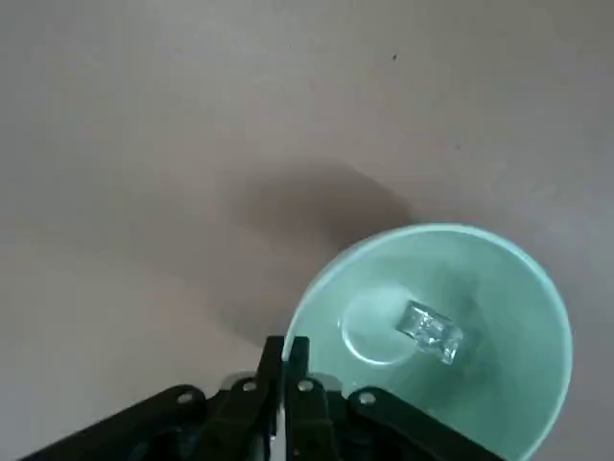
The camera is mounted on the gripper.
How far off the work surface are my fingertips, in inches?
2.6 inches

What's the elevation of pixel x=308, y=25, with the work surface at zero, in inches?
0.0 inches

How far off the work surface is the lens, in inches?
8.1 inches

